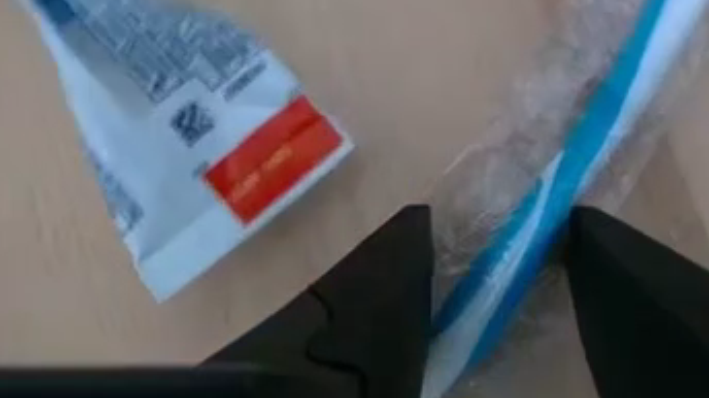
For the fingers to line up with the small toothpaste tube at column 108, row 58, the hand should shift 0.06 meters left.
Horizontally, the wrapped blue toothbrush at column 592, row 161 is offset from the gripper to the right.
